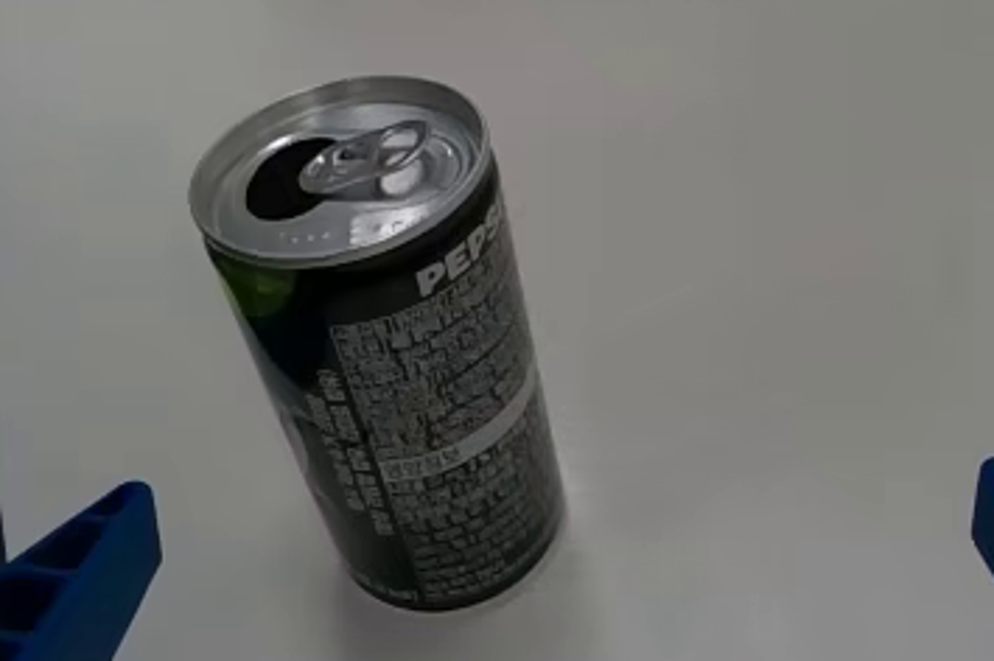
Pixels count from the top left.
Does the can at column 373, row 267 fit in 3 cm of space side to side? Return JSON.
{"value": false}
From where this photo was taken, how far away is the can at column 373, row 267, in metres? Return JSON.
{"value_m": 0.171}
